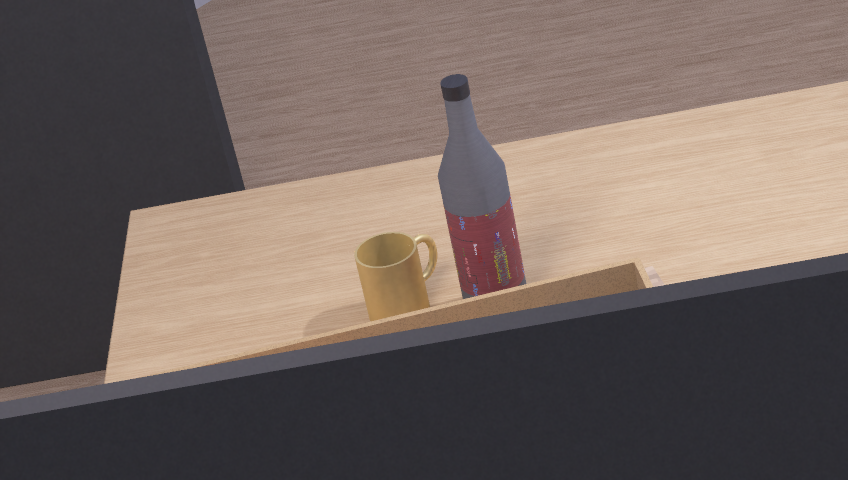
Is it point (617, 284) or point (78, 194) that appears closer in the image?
point (617, 284)

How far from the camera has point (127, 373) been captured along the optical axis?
219.6cm

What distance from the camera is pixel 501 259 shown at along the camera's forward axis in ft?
6.88

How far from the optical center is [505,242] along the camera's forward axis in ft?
6.86

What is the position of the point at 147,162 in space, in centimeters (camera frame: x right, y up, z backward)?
(-47.0, 13.2, -316.5)

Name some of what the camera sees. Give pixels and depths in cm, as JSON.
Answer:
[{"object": "mug", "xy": [394, 273], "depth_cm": 212.9}]

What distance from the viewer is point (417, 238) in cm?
218.3

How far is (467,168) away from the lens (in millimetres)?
2037

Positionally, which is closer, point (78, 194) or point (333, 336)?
point (333, 336)

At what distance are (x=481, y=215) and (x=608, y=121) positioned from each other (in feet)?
5.90

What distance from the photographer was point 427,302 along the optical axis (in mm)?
2186

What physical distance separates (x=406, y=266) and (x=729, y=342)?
88.2 centimetres

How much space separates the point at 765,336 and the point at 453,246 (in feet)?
2.80

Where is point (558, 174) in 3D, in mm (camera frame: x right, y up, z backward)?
(173, 84, -2393)

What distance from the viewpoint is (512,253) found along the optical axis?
2104mm

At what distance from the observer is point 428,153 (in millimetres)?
3840

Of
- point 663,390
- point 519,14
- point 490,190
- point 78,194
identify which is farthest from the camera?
point 519,14

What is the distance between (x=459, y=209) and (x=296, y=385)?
0.80 m
